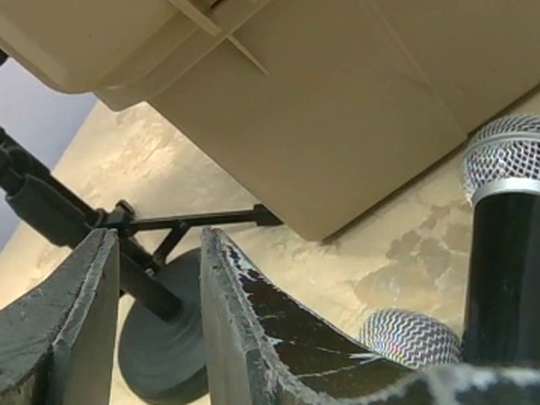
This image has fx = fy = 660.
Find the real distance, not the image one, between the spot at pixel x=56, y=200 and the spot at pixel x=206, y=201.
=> 0.143 metres
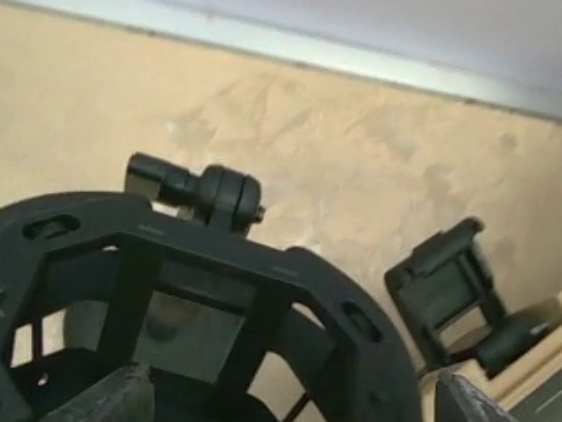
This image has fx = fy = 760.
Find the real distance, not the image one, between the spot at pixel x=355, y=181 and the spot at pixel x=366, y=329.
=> 0.357 metres
